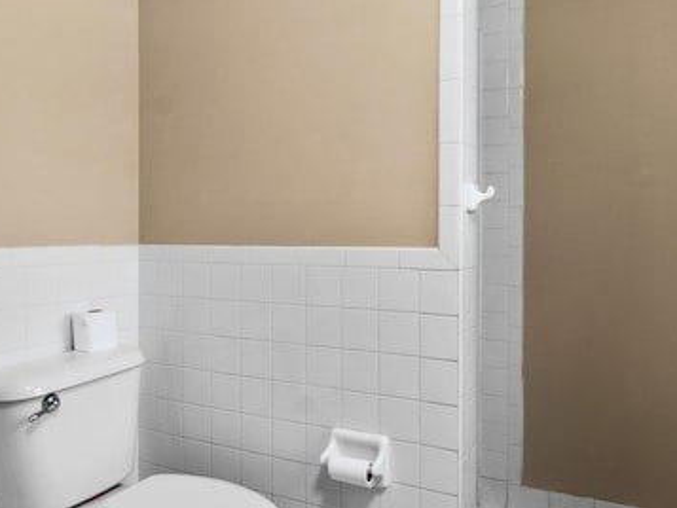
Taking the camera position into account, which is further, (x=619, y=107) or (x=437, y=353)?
(x=619, y=107)

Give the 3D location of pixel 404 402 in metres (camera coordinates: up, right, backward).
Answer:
(-0.39, 0.17, -1.68)

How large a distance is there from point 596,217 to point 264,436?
1.49m

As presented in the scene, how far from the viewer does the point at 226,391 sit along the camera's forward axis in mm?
1935

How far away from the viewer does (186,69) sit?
2000mm

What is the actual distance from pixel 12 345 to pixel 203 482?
2.09 feet

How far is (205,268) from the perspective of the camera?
6.47ft

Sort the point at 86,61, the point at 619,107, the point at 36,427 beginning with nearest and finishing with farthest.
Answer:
the point at 36,427
the point at 86,61
the point at 619,107

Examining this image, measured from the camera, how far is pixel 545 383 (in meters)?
2.56

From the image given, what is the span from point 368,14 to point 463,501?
51.2 inches

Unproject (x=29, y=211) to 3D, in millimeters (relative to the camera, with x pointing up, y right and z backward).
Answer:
(122, -880, -1744)

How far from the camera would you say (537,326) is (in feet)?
8.42

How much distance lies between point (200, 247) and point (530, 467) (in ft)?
5.26

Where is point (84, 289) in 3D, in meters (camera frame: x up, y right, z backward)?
(-0.11, -0.78, -1.90)

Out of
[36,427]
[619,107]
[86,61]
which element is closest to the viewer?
[36,427]

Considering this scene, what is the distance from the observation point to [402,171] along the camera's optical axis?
66.2 inches

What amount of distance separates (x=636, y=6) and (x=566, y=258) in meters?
0.96

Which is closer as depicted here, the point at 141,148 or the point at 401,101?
the point at 401,101

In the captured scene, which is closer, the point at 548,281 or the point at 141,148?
the point at 141,148

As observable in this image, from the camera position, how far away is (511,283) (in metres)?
2.60

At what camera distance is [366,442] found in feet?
5.61

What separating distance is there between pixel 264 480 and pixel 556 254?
55.9 inches

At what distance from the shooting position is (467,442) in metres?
1.67
